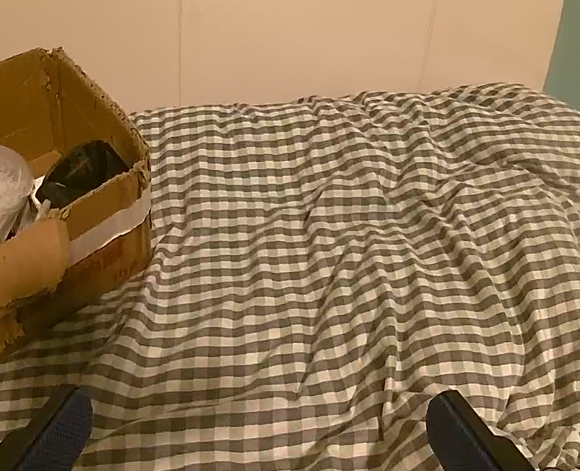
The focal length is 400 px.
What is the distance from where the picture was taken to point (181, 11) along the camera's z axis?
47.1cm

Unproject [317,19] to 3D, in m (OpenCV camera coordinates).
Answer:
(0.045, -0.320, 0.534)

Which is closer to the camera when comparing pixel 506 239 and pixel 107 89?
pixel 506 239

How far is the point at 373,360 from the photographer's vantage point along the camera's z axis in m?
0.299

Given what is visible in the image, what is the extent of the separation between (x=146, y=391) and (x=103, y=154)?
0.180 m

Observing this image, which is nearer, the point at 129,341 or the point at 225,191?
the point at 129,341

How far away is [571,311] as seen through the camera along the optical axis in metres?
0.303

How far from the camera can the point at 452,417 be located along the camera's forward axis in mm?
90

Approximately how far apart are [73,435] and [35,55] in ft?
1.324

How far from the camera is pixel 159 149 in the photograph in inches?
17.65

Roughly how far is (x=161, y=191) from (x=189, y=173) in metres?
0.037

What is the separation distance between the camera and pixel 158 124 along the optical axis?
18.38 inches

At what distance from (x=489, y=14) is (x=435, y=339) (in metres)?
0.629

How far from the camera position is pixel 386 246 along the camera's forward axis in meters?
0.390

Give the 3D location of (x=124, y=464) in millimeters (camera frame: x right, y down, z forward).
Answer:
(-104, 144, 209)

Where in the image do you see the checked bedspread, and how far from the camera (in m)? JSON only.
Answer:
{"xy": [392, 240], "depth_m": 0.404}

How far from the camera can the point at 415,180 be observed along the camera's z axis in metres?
0.441

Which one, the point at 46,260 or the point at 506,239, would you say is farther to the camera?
the point at 506,239
